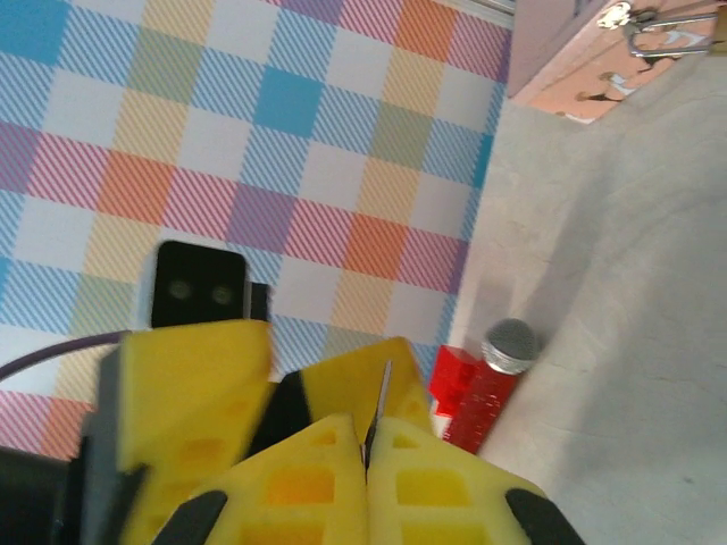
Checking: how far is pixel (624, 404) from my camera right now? 12.6 in
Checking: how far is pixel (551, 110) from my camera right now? 16.5 in
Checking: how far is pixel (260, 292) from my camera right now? 8.1 in
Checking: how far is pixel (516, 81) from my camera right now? 16.3 in
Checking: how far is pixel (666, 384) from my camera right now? 11.5 in
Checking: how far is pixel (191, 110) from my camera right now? 24.7 in
